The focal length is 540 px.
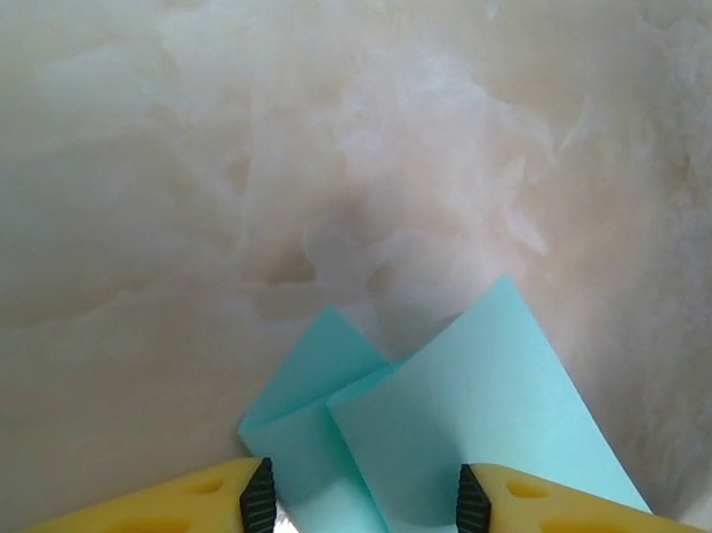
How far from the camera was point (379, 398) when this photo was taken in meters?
0.109

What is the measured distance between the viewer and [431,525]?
0.114m

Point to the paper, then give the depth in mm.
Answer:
[482,395], 126 mm

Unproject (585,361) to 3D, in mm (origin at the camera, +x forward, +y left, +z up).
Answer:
(151, -65, -27)

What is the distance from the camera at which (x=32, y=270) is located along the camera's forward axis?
75 millimetres

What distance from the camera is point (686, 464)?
0.187m

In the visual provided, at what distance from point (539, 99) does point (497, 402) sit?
0.077 metres

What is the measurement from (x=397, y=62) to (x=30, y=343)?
8.4cm

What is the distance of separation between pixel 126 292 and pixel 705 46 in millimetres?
210

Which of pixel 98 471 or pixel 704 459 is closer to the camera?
pixel 98 471

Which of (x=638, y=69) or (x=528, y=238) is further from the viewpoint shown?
(x=638, y=69)

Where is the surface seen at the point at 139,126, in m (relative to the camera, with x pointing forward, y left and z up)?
(0.084, 0.033, 0.021)

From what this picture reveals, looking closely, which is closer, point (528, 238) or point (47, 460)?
point (47, 460)

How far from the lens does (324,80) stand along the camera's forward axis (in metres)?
0.103

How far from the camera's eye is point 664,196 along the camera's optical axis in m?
0.176

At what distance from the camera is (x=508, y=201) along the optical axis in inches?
5.21

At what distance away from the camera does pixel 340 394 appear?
0.105 metres

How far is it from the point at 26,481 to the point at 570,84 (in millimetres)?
149
